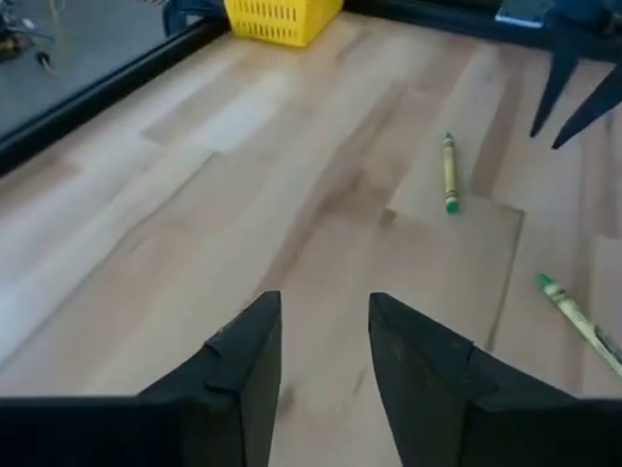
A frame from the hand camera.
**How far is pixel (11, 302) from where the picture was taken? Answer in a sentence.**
The range from the camera to pixel (11, 302) is 9.3 in.

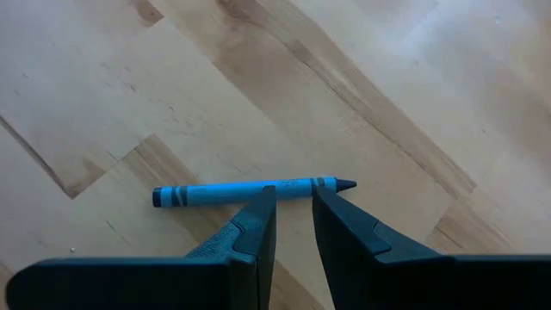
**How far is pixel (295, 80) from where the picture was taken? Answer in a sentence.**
The range from the camera to pixel (295, 80) is 5.7 in.

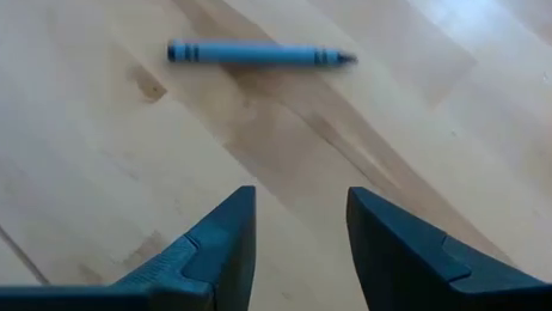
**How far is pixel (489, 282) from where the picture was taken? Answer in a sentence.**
The range from the camera to pixel (489, 282) is 2.4 in.

